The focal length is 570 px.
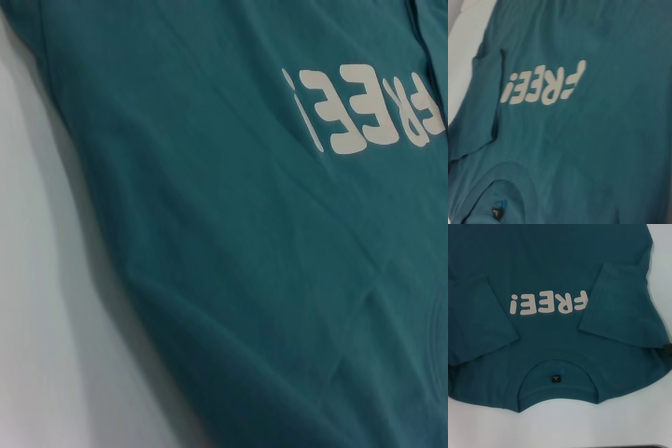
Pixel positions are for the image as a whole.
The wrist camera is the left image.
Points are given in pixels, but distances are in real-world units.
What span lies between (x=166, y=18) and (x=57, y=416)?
0.184m

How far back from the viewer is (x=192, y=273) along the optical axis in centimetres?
20.6

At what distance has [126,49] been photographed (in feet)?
0.772

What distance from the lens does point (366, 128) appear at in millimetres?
340

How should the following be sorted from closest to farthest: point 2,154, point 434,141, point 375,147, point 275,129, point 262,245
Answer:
point 2,154
point 262,245
point 275,129
point 375,147
point 434,141

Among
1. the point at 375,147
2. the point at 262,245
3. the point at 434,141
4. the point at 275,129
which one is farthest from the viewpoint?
the point at 434,141

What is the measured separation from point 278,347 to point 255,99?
12.7 centimetres

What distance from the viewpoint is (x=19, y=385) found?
0.161 m

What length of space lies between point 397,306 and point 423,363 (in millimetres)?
29

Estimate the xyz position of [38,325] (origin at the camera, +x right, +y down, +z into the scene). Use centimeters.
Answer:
(-5.7, 3.1, 17.2)

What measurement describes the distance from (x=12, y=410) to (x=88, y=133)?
0.098m

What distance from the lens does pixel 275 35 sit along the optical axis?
0.320 m

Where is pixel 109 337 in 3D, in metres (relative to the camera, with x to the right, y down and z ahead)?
(-0.037, 0.037, 0.185)

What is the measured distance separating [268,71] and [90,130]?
126 mm

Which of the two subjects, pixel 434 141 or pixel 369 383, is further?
pixel 434 141

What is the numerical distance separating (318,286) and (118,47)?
0.433 ft

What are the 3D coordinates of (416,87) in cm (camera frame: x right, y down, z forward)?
(13.4, -9.6, 40.7)

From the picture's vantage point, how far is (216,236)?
223 millimetres

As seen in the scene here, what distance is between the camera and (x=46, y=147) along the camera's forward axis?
200mm

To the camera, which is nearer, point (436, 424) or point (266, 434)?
point (266, 434)

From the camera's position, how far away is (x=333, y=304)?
251mm

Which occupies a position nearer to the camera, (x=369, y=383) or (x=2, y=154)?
(x=2, y=154)

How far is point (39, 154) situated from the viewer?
0.647 feet
